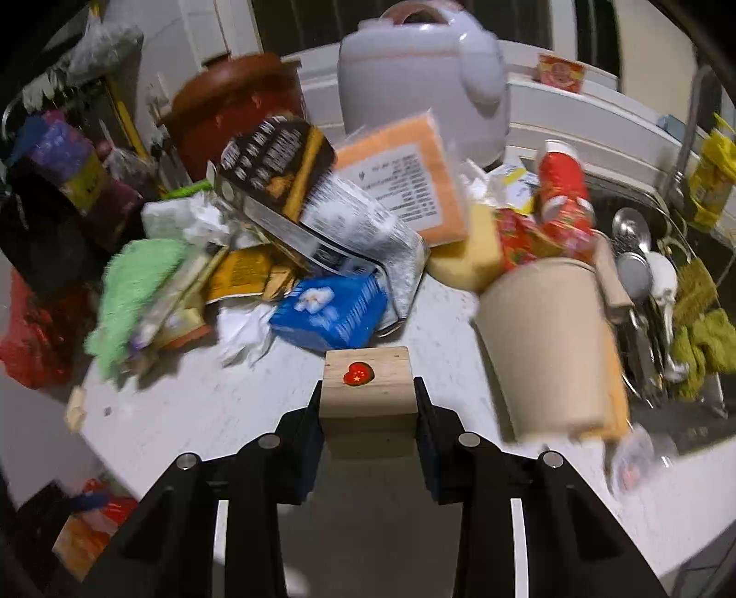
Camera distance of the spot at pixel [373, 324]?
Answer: Approx. 0.172 metres.
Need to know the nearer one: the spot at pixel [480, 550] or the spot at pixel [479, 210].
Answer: The spot at pixel [480, 550].
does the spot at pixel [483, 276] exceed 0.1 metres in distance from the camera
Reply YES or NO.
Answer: YES.
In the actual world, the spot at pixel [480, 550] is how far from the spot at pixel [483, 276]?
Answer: Approx. 0.184 metres.
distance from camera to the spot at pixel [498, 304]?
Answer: Approx. 0.147 metres.
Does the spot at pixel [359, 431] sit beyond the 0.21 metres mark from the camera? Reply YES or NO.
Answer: NO.
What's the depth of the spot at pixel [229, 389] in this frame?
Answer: Approx. 0.185 metres.
